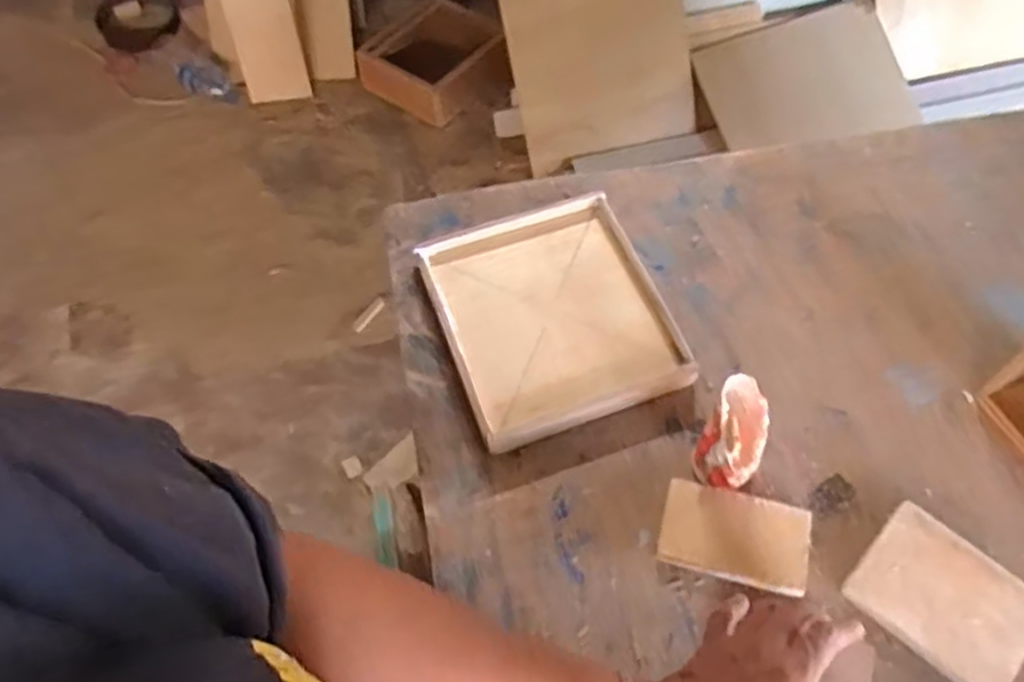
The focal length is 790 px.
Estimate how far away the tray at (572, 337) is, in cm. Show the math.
Opposite edges: (450, 354), (653, 281)
True size ~ 16.6 cm
Apparent size = sqrt((653 - 450)**2 + (354 - 281)**2) = 216 px
Distance = focal length * true size / apparent size = 790 * 16.6 / 216 = 60.7 cm
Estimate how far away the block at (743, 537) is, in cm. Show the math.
Opposite edges: (661, 517), (809, 557)
True size ~ 10.2 cm
Apparent size = sqrt((809 - 661)**2 + (557 - 517)**2) = 153 px
Distance = focal length * true size / apparent size = 790 * 10.2 / 153 = 52.7 cm
